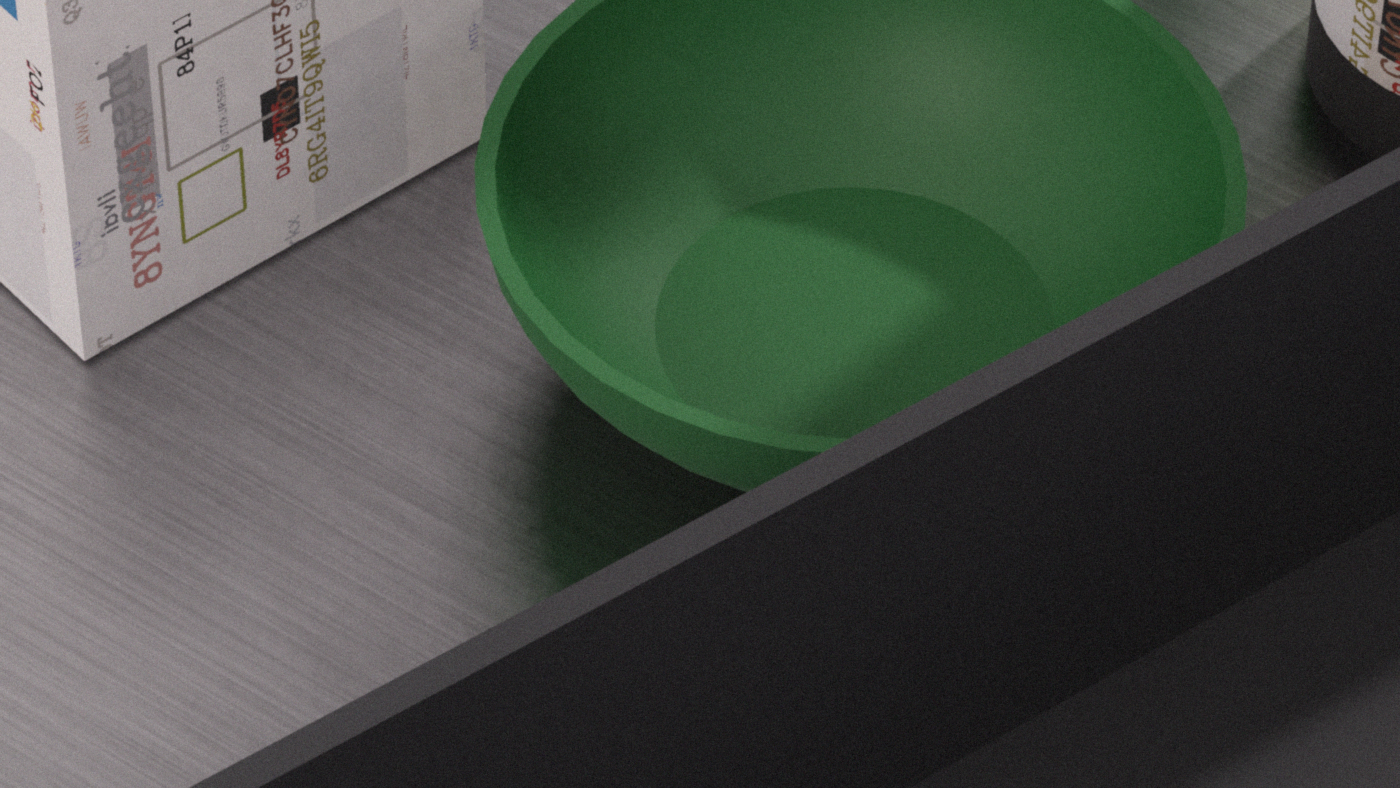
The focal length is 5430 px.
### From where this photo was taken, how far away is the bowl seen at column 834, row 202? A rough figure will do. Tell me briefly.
About 83 cm.

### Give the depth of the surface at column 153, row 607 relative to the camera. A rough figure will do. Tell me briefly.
The camera is 78 cm from the surface at column 153, row 607.

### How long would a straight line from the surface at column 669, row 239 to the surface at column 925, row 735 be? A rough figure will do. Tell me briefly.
Roughly 11 cm.

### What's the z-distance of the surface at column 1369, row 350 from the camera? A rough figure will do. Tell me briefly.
76 cm, roughly.

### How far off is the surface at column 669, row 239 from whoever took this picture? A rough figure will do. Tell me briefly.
82 cm, roughly.

